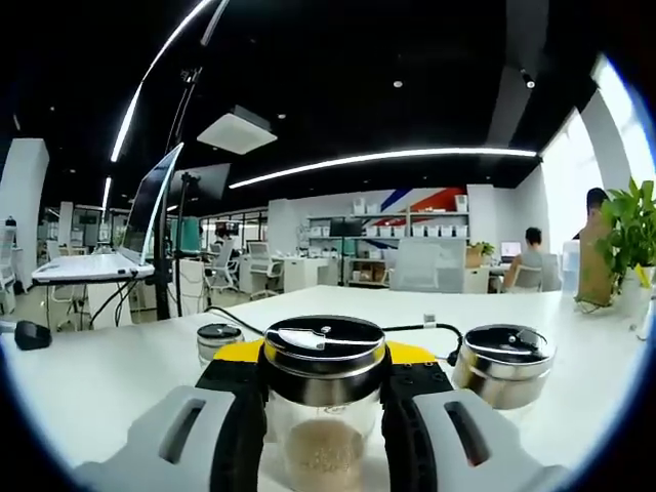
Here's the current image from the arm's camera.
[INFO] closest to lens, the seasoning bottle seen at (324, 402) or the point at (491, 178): the seasoning bottle seen at (324, 402)
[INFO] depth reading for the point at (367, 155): 3.42 meters
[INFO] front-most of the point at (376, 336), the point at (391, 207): the point at (376, 336)
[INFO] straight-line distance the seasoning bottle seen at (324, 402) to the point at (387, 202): 5.30 meters
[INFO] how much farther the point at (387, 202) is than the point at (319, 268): 1.32 meters
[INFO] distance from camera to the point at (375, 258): 4.86 meters
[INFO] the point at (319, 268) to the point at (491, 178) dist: 4.44 meters
